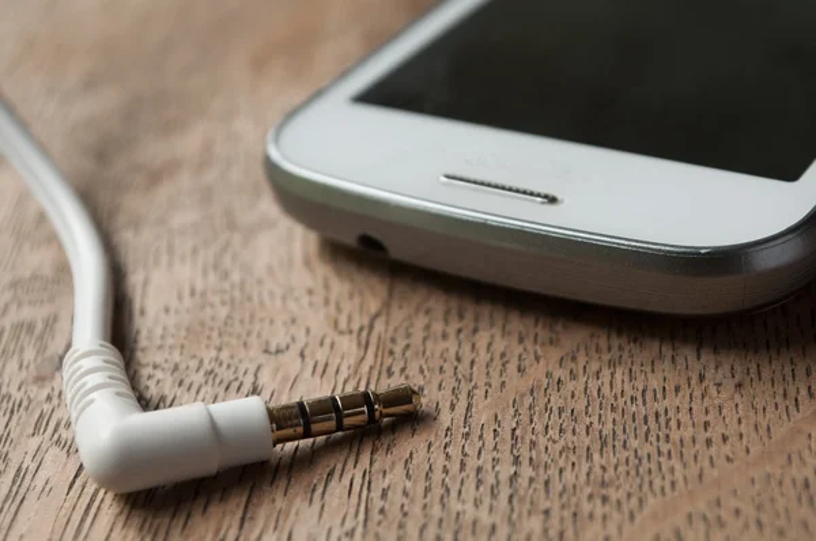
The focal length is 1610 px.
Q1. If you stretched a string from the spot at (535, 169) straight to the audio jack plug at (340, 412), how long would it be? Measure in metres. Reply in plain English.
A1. The segment joining the spot at (535, 169) and the audio jack plug at (340, 412) has a length of 0.036 m.

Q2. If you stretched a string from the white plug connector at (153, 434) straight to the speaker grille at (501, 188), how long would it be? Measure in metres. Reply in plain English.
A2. The segment joining the white plug connector at (153, 434) and the speaker grille at (501, 188) has a length of 0.046 m.

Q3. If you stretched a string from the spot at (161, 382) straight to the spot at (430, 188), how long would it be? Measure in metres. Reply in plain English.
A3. The segment joining the spot at (161, 382) and the spot at (430, 188) has a length of 0.034 m.

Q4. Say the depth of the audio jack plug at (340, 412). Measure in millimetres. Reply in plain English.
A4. The audio jack plug at (340, 412) is at a depth of 149 mm.

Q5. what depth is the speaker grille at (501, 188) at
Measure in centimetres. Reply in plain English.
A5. From where the picture was taken, the speaker grille at (501, 188) is about 16.5 cm away.

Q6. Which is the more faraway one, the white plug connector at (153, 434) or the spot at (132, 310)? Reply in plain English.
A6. Comparing the spot at (132, 310) and the white plug connector at (153, 434), the more distant object is the spot at (132, 310).

